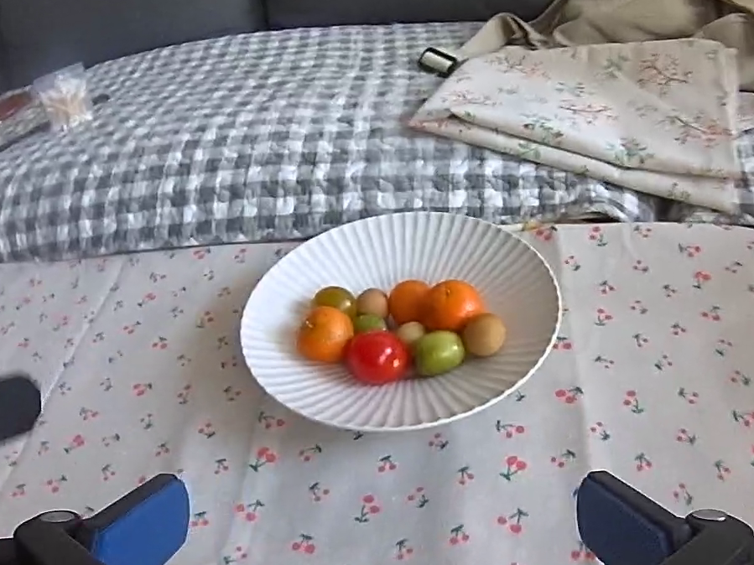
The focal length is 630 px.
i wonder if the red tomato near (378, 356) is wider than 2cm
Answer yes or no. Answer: yes
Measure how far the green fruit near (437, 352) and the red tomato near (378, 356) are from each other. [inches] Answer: 1.4in
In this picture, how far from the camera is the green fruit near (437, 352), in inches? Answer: 15.3in
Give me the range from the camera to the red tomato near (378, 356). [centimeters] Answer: 38.7cm
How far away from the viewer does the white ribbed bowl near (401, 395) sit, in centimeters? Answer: 38.7cm
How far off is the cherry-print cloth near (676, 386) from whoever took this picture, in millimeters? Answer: 376mm
